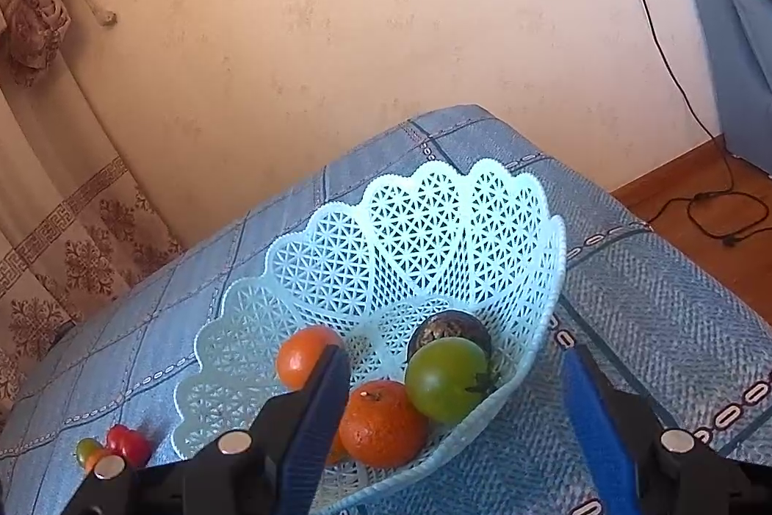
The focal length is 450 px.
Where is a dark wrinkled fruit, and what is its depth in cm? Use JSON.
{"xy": [450, 322], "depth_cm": 20.1}
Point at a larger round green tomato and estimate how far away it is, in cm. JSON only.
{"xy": [446, 377], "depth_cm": 16.0}
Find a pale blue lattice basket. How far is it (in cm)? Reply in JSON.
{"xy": [438, 239], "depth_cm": 27.1}
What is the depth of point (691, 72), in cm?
123.0
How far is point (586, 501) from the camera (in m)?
0.135
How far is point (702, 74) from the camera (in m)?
1.240
